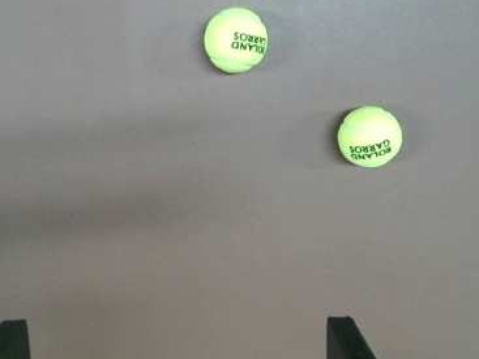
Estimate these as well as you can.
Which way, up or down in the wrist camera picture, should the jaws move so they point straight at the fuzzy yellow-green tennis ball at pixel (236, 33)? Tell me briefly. Up, in its own frame.
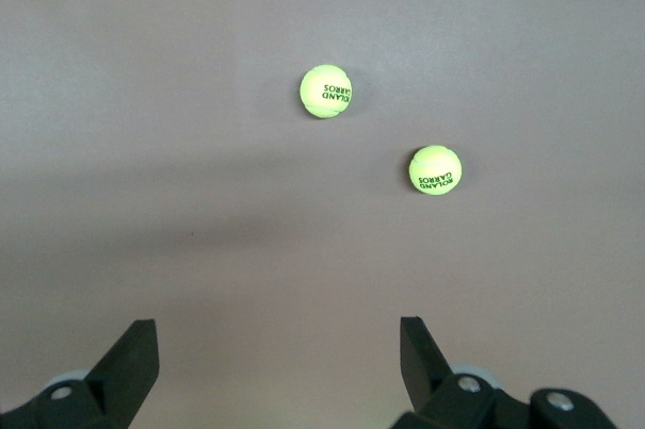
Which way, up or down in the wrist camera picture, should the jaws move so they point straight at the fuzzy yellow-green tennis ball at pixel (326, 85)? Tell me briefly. Up, in its own frame.
